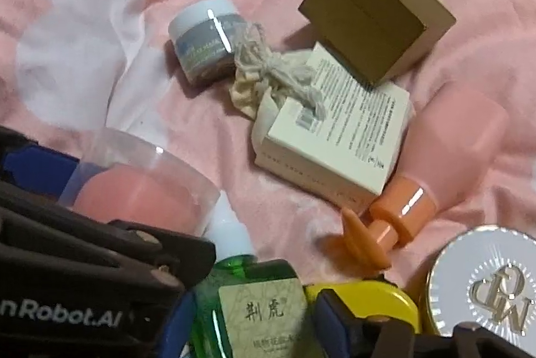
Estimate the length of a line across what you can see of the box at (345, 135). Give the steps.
Real size ≈ 5.8 cm
Edge pixels: (285, 103), (395, 162)
Size in pixels = √((395 − 285)² + (162 − 103)²) = 125 px
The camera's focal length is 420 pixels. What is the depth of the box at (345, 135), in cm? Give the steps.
Depth = focal length × real size / size in pixels = 420 × 5.8 / 125 = 19.5 cm
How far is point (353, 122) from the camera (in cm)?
18.9
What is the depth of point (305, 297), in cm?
15.7
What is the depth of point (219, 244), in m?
0.17
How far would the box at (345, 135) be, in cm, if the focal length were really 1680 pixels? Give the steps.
Depth = focal length × real size / size in pixels = 1680 × 5.8 / 125 = 78.0 cm
